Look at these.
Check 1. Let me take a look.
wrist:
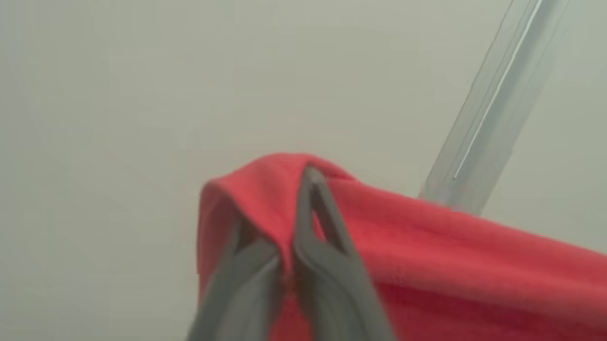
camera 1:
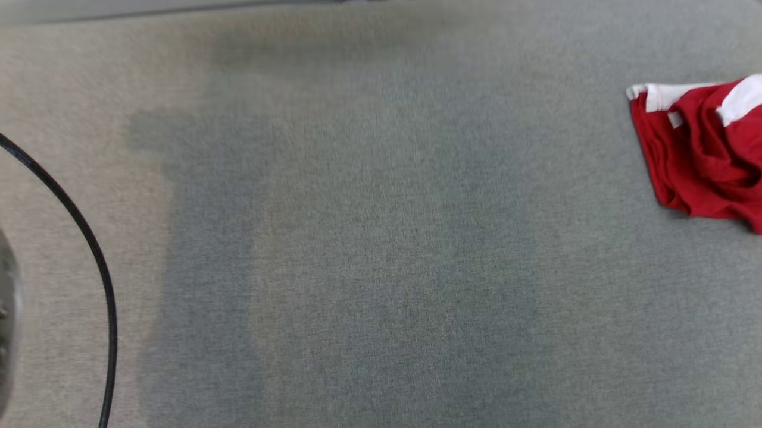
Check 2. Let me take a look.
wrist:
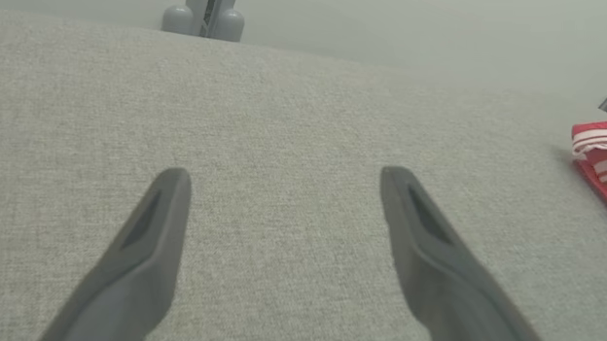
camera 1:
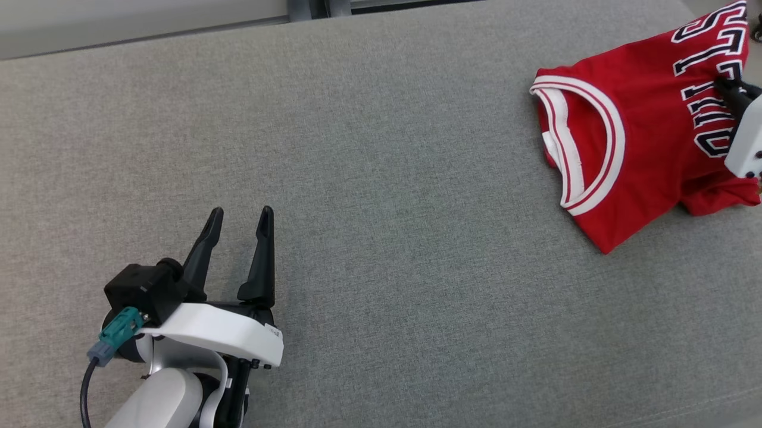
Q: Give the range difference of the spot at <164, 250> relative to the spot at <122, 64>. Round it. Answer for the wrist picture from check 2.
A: Around -19 cm, I think.
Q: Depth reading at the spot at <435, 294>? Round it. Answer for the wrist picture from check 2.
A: The spot at <435, 294> sits about 8 cm away.
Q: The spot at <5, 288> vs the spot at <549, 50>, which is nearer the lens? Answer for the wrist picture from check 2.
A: Looks like the spot at <5, 288>.
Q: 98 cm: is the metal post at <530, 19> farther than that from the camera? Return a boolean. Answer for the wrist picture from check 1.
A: False
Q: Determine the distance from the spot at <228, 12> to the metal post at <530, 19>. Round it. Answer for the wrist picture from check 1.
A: Approximately 29 cm.
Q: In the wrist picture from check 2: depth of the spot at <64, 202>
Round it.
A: Roughly 19 cm from the viewpoint.
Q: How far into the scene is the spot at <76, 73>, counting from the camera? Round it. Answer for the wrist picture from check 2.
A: The depth is 25 cm.
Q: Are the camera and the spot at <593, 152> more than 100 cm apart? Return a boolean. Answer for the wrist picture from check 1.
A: False
